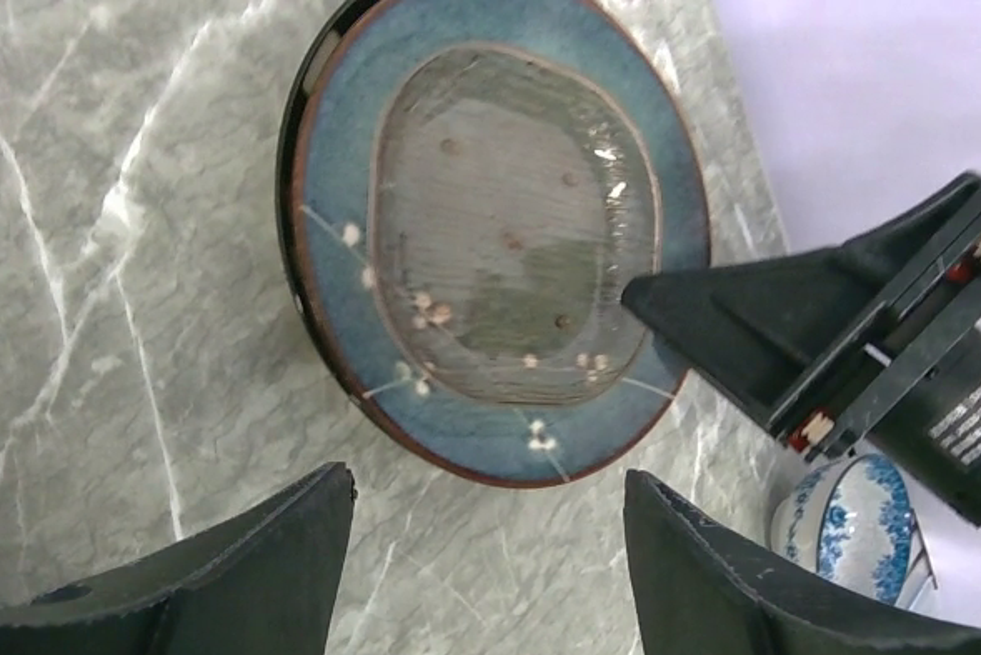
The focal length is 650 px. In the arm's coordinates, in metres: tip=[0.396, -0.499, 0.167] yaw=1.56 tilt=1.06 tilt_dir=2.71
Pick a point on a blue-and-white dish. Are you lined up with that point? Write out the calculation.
Blue-and-white dish: pixel (853, 520)
Where the gripper would land if lowered straight down: (294, 457)
Gap right in the image ≈ 0.392 m
Gap up in the image ≈ -0.050 m
Image right, in the arm's axes = (cos(yaw), sin(yaw)) = (cos(1.56), sin(1.56)) = (0.011, 1.000)
Image up, in the arm's axes = (-sin(yaw), cos(yaw)) = (-1.000, 0.011)
Move = gap right × image right + gap up × image up = 0.392 × (0.011, 1.000) + (-0.050) × (-1.000, 0.011) = (0.054, 0.391) m
Target = tip + move = (0.396, -0.499) + (0.054, 0.391) = (0.450, -0.108) m
Distance to move = √(0.054² + 0.391²) = 0.395 m
Lined up (within 0.02 m)? 0.395 ≥ 0.02, so no
